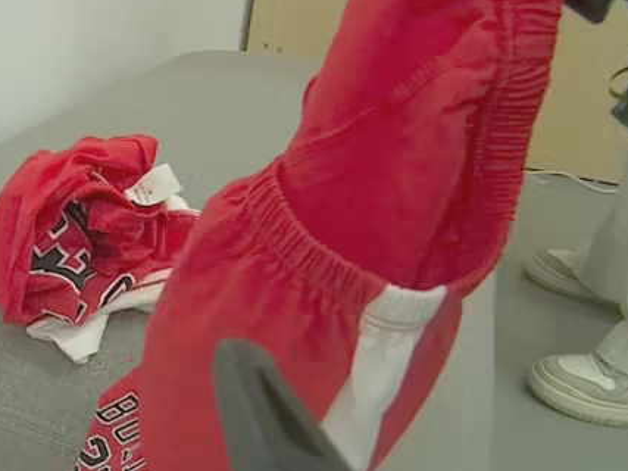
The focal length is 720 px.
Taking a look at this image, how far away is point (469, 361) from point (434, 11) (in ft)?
1.17

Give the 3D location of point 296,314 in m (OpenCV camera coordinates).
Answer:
(-0.006, 0.028, 0.263)

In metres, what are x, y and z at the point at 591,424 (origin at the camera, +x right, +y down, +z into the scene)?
(0.336, 0.237, 1.024)

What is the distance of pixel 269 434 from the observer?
0.09m

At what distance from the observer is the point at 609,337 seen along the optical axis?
3.373 feet

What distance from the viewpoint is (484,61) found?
247 millimetres

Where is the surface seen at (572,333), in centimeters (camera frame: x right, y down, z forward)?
(37.5, 14.8, 123.4)

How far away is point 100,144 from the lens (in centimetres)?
41.0

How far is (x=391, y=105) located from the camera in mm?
255

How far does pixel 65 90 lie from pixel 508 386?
2.430 ft

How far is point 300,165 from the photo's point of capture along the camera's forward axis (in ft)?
0.88

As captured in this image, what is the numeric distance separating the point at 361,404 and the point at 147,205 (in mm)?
197

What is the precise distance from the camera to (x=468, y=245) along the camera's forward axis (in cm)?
26.5

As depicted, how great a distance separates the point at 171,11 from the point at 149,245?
104.5cm

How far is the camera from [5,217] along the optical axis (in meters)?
0.40

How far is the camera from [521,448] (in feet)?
3.12

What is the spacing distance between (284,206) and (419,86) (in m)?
0.06
